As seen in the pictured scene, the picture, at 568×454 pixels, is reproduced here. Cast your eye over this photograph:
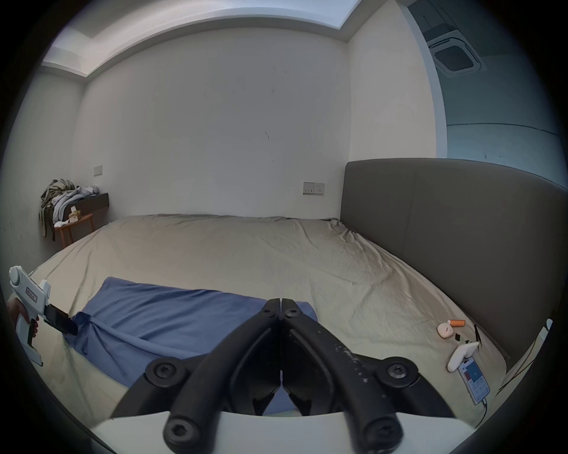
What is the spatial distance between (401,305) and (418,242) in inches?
12.05

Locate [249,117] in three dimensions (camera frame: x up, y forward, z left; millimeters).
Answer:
(834, 1083, 261)

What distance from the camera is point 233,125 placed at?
108.4 cm

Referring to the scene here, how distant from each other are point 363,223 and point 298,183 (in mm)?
580

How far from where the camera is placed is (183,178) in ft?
3.771

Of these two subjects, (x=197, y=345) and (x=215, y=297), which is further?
(x=215, y=297)

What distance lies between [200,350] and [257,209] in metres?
1.121

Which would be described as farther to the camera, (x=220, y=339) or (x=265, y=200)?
(x=265, y=200)

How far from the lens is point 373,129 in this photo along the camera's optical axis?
2.986ft

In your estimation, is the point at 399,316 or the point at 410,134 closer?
the point at 399,316

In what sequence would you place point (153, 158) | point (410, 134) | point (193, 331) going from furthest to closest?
point (153, 158)
point (410, 134)
point (193, 331)

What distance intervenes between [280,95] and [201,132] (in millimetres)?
680

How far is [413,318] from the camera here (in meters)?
0.350

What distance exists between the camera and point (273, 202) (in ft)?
4.293

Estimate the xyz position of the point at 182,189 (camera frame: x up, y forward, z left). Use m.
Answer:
(0.307, 1.173, 0.823)

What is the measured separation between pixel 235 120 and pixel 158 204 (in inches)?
37.09

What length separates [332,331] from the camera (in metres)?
0.349

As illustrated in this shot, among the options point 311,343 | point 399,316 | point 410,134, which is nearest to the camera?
point 311,343

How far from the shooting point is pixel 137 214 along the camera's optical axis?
3.803 feet

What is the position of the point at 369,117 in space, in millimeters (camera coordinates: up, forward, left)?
(778, 922, -605)

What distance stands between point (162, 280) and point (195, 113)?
1247mm

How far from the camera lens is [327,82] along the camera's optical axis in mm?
1042

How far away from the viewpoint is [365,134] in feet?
3.291
